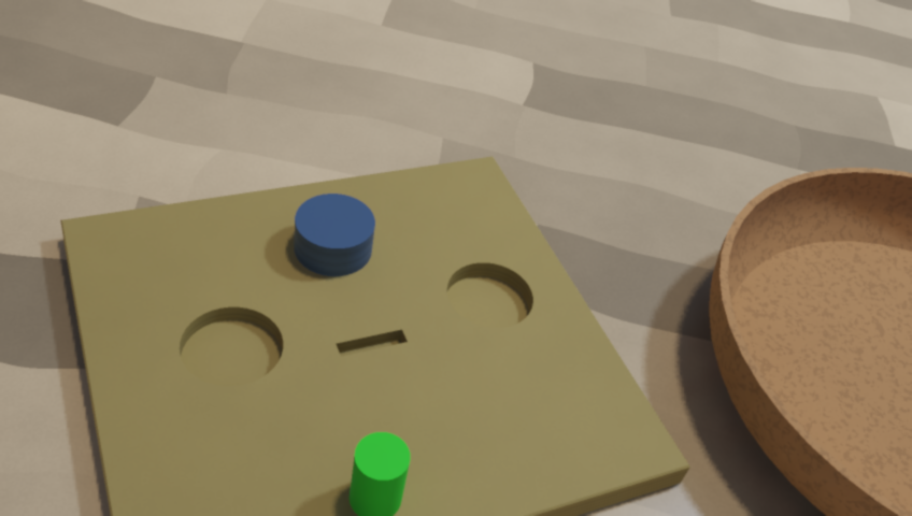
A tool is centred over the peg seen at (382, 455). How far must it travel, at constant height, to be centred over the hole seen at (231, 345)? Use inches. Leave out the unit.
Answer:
2
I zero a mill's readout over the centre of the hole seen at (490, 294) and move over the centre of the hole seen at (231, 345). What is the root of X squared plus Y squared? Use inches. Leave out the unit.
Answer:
3
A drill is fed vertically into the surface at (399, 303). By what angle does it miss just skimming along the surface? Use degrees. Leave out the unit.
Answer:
90
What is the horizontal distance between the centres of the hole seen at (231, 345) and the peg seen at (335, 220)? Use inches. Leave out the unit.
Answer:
2
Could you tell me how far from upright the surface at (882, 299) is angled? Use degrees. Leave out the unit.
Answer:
90
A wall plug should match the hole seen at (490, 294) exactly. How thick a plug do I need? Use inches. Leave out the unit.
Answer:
1
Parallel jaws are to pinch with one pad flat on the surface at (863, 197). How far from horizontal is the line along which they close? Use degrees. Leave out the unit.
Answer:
12
